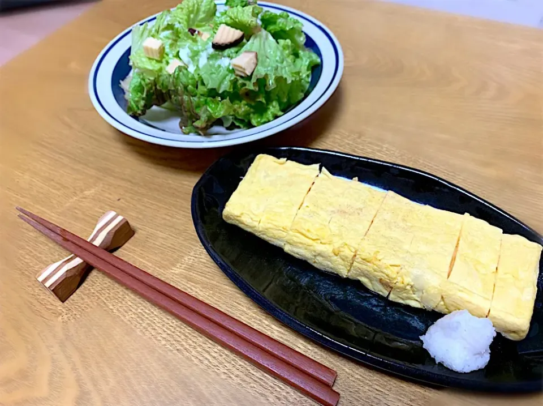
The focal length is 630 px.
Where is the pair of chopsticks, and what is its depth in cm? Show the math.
Position in the image: (204, 318)
Edge pixels: (18, 209), (337, 395)
Apparent size = sqrt((337 - 18)^2 + (395 - 209)^2) = 369 px
Real size: about 19.8 cm
Distance from the camera = focal length * real size / apparent size = 630 * 19.8 / 369 = 33.8 cm
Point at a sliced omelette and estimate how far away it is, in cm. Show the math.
Position in the image: (333, 222)
Edge pixels: (308, 261), (359, 182)
Apparent size = sqrt((359 - 308)^2 + (261 - 182)^2) = 94 px
Real size: about 5.4 cm
Distance from the camera = focal length * real size / apparent size = 630 * 5.4 / 94 = 36.2 cm
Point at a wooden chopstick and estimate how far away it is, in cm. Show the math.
Position in the image: (204, 309)
Edge pixels: (18, 207), (333, 379)
Apparent size = sqrt((333 - 18)^2 + (379 - 207)^2) = 359 px
Real size: about 19.2 cm
Distance from the camera = focal length * real size / apparent size = 630 * 19.2 / 359 = 33.7 cm
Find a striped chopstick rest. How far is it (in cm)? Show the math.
Position in the image: (78, 268)
Edge pixels: (48, 290), (125, 218)
Apparent size = sqrt((125 - 48)^2 + (290 - 218)^2) = 105 px
Real size: about 6.2 cm
Distance from the camera = focal length * real size / apparent size = 630 * 6.2 / 105 = 37.2 cm
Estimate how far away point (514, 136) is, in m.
0.43
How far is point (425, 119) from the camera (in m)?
0.45
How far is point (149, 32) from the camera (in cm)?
46.0
